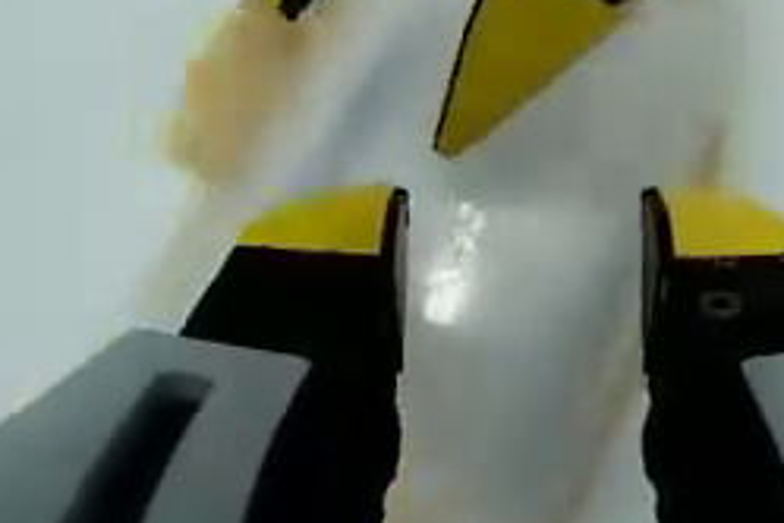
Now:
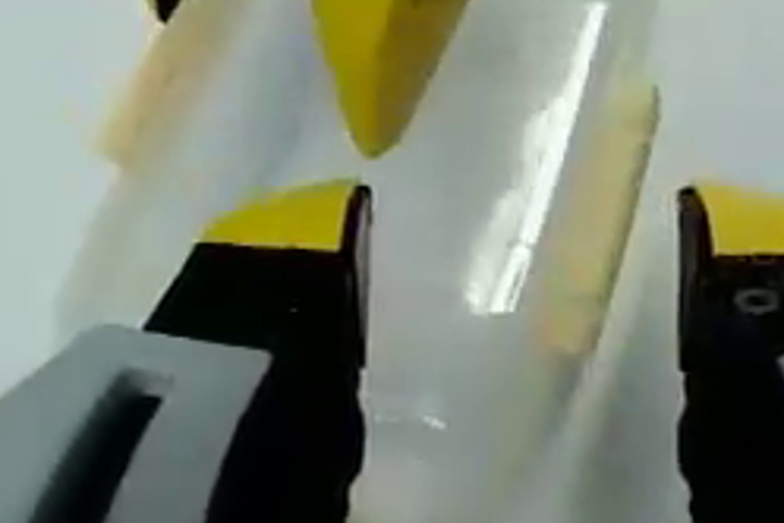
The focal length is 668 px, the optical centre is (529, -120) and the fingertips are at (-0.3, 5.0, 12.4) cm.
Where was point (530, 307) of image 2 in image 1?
[583, 328]
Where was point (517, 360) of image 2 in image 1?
[570, 377]
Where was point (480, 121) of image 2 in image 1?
[553, 149]
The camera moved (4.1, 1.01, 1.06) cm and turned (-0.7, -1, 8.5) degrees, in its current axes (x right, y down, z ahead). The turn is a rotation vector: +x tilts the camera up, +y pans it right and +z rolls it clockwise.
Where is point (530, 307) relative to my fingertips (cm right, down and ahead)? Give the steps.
Match in image 1: (583, 328)
Lens distortion: too large to triangulate
Depth by eye: about 16.8 cm
Right of the camera: about 0.0 cm
Down from the camera: about 12.6 cm
Offset = (right, down, depth) - fingertips = (0.0, 12.6, 16.8) - (-0.3, 5.0, 12.4) = (0.3, 7.6, 4.4) cm
Between the fingers? no
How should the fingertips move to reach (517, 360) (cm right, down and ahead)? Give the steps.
Match in image 1: (570, 377)
Lens distortion: too large to triangulate
Depth by eye: about 15.6 cm
Right of the camera: about -0.3 cm
Down from the camera: about 13.8 cm
Offset = (right, down, depth) - fingertips = (-0.3, 13.8, 15.6) - (-0.3, 5.0, 12.4) = (0.0, 8.8, 3.2) cm
Between the fingers? no
